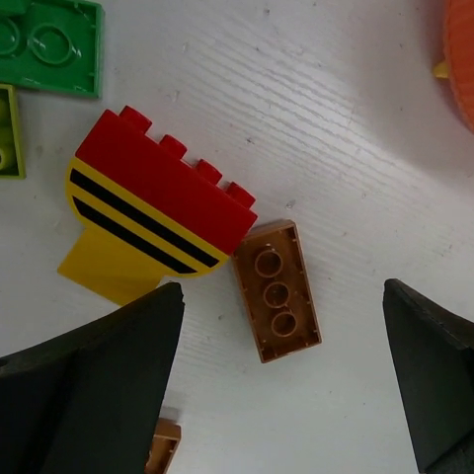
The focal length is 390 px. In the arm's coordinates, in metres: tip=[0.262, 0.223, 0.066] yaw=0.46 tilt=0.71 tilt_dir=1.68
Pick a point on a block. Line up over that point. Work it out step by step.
Block: at (269, 264)
Where the gripper would land: (265, 268)
Gap right in the picture ≈ 0.002 m
Gap up in the picture ≈ 0.002 m
Picture right, in the arm's axes = (cos(yaw), sin(yaw)) = (cos(0.46), sin(0.46)) = (0.896, 0.444)
Picture up, in the arm's axes = (-sin(yaw), cos(yaw)) = (-0.444, 0.896)
Move = gap right * picture right + gap up * picture up = 0.002 * (0.896, 0.444) + 0.002 * (-0.444, 0.896) = (0.001, 0.003) m
Target = tip + move = (0.262, 0.223) + (0.001, 0.003) = (0.263, 0.226) m
Distance to move = sqrt(0.001^2 + 0.003^2) = 0.003 m
Lined up before the move (within 0.02 m)? 0.003 < 0.02, so yes
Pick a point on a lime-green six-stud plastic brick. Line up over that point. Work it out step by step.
Lime-green six-stud plastic brick: at (1, 160)
Where the gripper would land: (265, 268)
Gap right in the picture ≈ -0.093 m
Gap up in the picture ≈ 0.051 m
Picture right, in the arm's axes = (cos(yaw), sin(yaw)) = (cos(0.46), sin(0.46)) = (0.896, 0.444)
Picture up, in the arm's axes = (-sin(yaw), cos(yaw)) = (-0.444, 0.896)
Move = gap right * picture right + gap up * picture up = -0.093 * (0.896, 0.444) + 0.051 * (-0.444, 0.896) = (-0.106, 0.004) m
Target = tip + move = (0.262, 0.223) + (-0.106, 0.004) = (0.156, 0.227) m
Distance to move = sqrt((-0.106)^2 + 0.004^2) = 0.106 m
Lined up before the move (within 0.02 m)? 0.106 >= 0.02, so no
